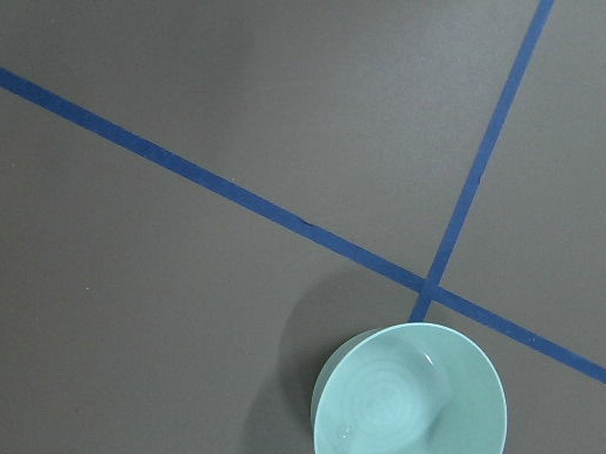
Say the depth of the spot at (519, 278). (Unit: centimeters)

The depth is 37.6 cm.

Which is the closer of the two, the spot at (1, 191) or the spot at (448, 301)?

That would be the spot at (1, 191).

quick q: the spot at (190, 120) under 10 cm from the cam? Answer yes or no.

no

please estimate depth for the spot at (325, 15)
(Unit: centimeters)

Depth: 34.3 cm.

What is the distance between the camera and the spot at (385, 434)? (Unit: centimeters)

Looks like 34.7 cm.

Camera distance of the spot at (138, 76)? (Unit: centimeters)

I'd say 31.5 cm.

